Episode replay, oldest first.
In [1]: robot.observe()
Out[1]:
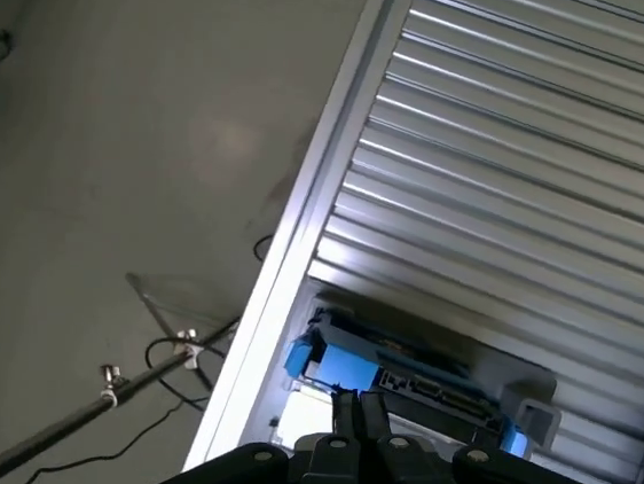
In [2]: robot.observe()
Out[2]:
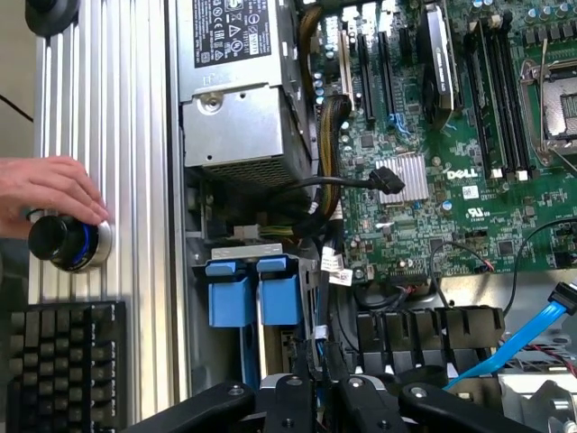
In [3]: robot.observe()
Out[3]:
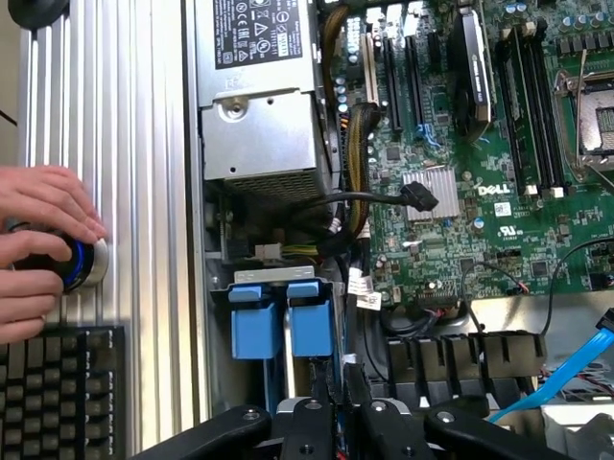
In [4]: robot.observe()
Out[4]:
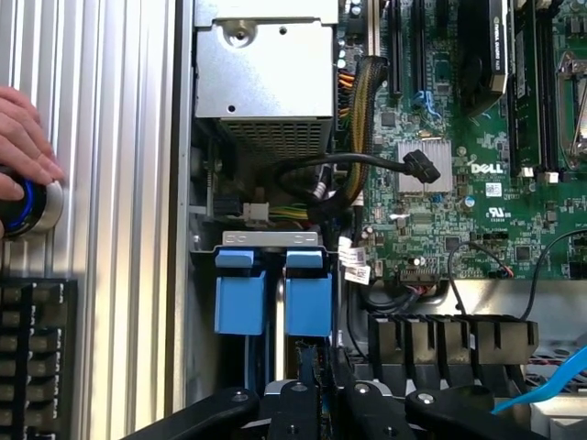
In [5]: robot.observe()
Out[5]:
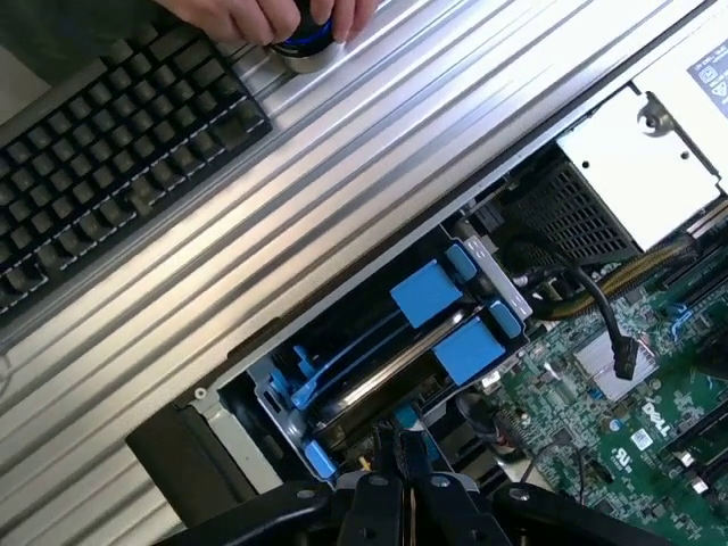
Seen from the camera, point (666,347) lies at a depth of 33 centimeters.
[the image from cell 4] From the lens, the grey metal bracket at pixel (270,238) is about 17 centimeters away.
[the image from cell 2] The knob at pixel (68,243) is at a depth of 37 centimeters.
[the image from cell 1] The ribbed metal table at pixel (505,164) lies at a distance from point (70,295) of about 129 centimeters.
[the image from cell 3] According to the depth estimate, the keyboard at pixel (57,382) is 34 centimeters from the camera.
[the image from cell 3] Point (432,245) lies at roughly 33 centimeters from the camera.
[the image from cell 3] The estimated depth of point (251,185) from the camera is 22 centimeters.
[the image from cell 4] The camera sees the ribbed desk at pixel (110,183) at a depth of 34 centimeters.
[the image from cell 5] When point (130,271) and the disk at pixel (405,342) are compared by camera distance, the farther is point (130,271).
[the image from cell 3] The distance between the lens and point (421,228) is 33 centimeters.
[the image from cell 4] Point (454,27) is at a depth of 31 centimeters.
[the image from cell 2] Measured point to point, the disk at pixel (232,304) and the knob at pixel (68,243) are 25 centimeters apart.
